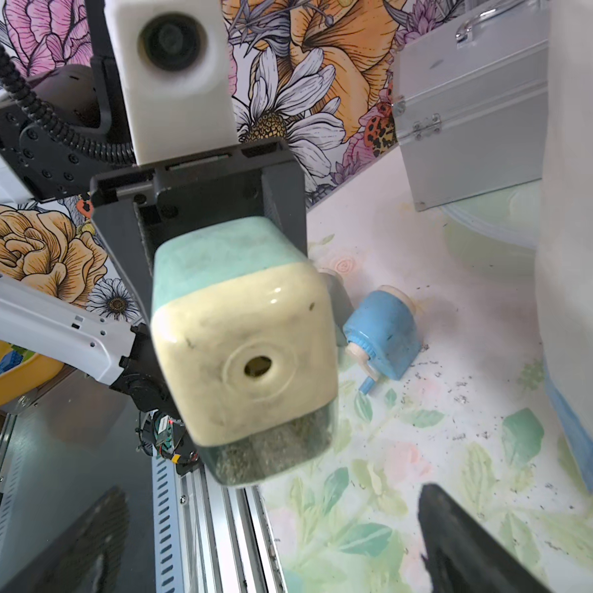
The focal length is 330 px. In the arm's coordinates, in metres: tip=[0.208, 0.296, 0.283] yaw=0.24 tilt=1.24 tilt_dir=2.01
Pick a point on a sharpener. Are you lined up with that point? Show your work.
Sharpener: pixel (242, 348)
Spot straight below the gripper: (434, 582)
Offset right in the image: about 0.007 m, after correcting for the viewing angle (in raw pixels, the point is left of the landing spot)
Offset up in the image: about 0.028 m
Image right, in the arm's axes = (cos(yaw), sin(yaw)) = (cos(0.24), sin(0.24)) = (0.971, 0.238)
Image up, in the arm's axes = (-sin(yaw), cos(yaw)) = (-0.238, 0.971)
Move = offset right * image right + offset up * image up = 0.007 * (0.971, 0.238) + 0.028 * (-0.238, 0.971) = (0.000, 0.029) m
Goal = tip + move = (0.208, 0.296) + (0.000, 0.029) = (0.208, 0.325) m
Distance to move = sqrt(0.000^2 + 0.029^2) = 0.029 m
Lined up (within 0.02 m)? 0.029 >= 0.02, so no
